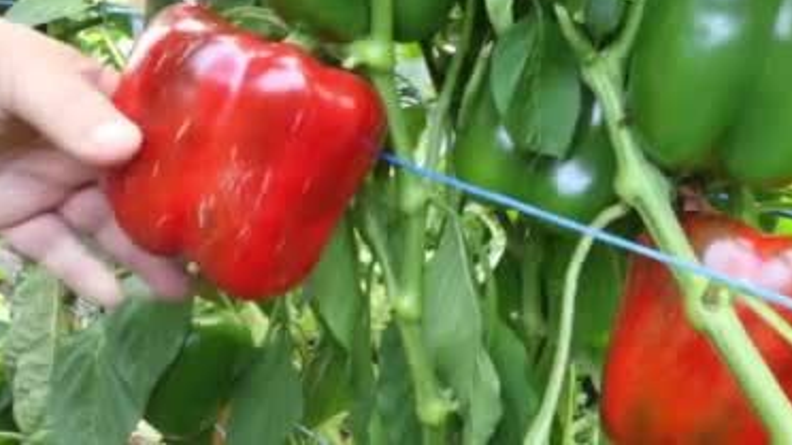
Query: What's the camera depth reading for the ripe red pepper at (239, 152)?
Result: approximately 79.1cm
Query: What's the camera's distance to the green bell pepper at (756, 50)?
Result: approximately 75.5cm
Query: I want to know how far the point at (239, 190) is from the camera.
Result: approximately 79.2cm
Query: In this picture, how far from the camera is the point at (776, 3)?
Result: approximately 74.8cm
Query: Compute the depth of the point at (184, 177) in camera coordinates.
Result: approximately 79.4cm
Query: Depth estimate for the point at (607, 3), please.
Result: approximately 76.2cm
